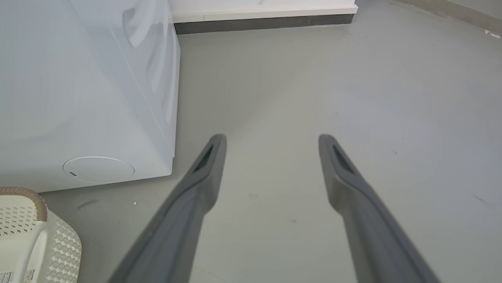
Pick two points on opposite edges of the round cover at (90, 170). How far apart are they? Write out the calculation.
Actual span ≈ 11.4 cm
Edge pixels: (67, 173), (132, 166)
Apparent span = sqrt((132 - 67)^2 + (173 - 166)^2) = 65 px
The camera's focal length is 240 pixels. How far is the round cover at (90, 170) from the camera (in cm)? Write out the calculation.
Depth = focal length * actual span / apparent span = 240 * 11.4 / 65 = 42.1 cm
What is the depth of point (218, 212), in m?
0.491
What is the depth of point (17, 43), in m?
0.227
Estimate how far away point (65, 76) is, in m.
0.269
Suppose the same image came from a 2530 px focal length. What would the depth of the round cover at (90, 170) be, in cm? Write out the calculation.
Depth = focal length * actual span / apparent span = 2530 * 11.4 / 65 = 443.7 cm
